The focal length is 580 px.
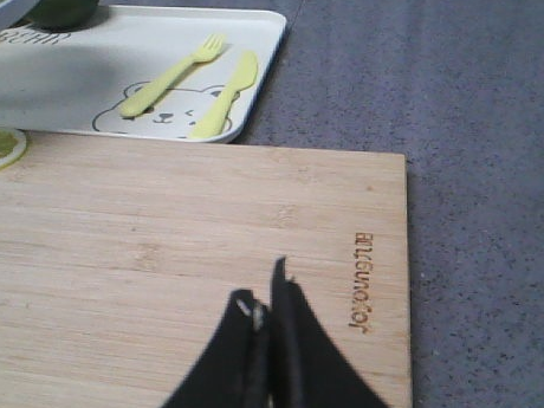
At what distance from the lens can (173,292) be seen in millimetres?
303

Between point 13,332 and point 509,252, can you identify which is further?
point 509,252

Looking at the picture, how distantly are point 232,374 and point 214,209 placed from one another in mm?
273

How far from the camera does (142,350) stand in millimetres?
276

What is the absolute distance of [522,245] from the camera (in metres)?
0.35

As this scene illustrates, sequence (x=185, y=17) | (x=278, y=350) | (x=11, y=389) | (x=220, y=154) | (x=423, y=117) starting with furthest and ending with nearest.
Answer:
(x=185, y=17), (x=423, y=117), (x=220, y=154), (x=11, y=389), (x=278, y=350)

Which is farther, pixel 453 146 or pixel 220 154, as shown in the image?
pixel 453 146

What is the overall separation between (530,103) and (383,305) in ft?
0.88

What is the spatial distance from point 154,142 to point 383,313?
8.27 inches

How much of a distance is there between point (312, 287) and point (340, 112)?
0.678 feet

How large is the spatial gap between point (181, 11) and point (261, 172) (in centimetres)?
32.8

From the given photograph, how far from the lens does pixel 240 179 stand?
37.6 cm

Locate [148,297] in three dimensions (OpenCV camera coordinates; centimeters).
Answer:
(-6.4, 4.8, 30.2)

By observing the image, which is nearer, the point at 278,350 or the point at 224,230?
the point at 278,350

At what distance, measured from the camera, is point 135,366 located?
0.887 feet

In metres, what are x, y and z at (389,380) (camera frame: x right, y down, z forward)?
(0.051, 0.076, 0.260)

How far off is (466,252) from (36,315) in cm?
23.7

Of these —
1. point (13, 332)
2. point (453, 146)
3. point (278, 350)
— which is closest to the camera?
point (278, 350)

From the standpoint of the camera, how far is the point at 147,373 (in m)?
0.27

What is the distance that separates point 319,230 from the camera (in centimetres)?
33.7

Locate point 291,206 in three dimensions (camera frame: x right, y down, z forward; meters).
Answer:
(0.012, 0.001, 0.353)

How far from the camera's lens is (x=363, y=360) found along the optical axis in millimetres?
268

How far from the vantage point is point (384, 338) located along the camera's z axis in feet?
0.91
